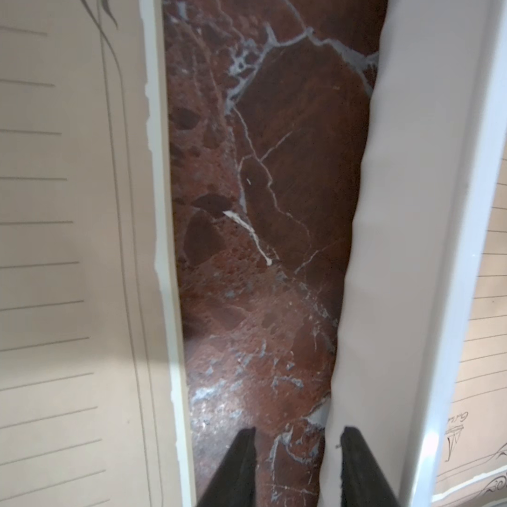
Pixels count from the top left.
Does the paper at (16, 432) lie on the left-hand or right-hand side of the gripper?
Left

